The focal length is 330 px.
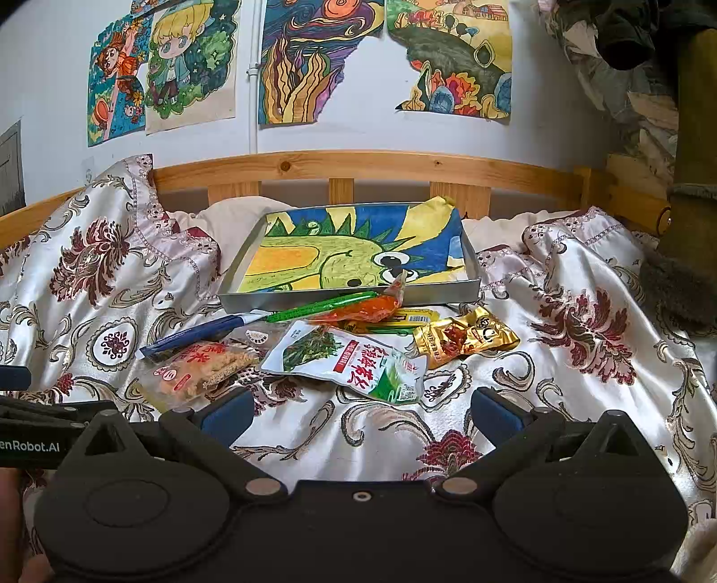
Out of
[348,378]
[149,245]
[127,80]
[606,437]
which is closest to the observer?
[606,437]

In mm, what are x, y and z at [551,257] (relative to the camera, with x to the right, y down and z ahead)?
(263, -73, 410)

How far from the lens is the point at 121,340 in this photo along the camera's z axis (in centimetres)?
32.6

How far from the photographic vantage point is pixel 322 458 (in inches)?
8.57

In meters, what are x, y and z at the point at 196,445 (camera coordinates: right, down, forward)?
(-0.039, 0.032, 0.068)

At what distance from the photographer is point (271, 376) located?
329 mm

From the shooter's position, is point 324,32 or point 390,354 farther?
point 324,32

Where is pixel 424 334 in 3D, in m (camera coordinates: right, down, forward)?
(0.069, 0.027, 0.370)

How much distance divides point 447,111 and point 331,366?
1.863 feet

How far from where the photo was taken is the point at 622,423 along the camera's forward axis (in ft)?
0.226

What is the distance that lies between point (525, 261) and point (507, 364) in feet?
0.764

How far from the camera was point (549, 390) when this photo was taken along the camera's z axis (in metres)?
0.263

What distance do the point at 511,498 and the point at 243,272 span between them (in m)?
0.525

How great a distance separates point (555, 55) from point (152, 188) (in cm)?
90.7

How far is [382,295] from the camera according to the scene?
1.249 ft

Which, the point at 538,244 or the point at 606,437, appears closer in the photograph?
the point at 606,437

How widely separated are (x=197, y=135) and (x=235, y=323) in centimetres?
53.0

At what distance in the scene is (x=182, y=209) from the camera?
0.643 meters

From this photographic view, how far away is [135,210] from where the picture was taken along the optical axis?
0.506m

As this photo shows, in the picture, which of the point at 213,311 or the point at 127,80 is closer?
the point at 213,311

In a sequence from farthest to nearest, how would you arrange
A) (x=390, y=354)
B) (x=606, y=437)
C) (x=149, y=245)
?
(x=149, y=245)
(x=390, y=354)
(x=606, y=437)

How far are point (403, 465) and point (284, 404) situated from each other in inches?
5.30

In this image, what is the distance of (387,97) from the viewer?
0.577 meters
